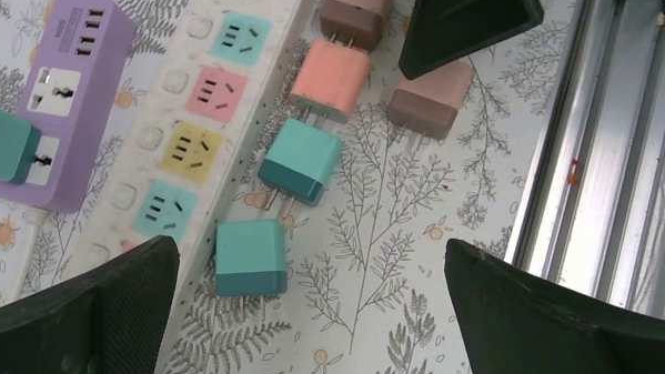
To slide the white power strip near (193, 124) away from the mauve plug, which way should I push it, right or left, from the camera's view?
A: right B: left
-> B
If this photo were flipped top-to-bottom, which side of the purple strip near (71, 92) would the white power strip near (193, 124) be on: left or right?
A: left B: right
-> B
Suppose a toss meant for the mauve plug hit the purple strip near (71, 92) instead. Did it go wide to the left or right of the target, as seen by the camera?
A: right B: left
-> B
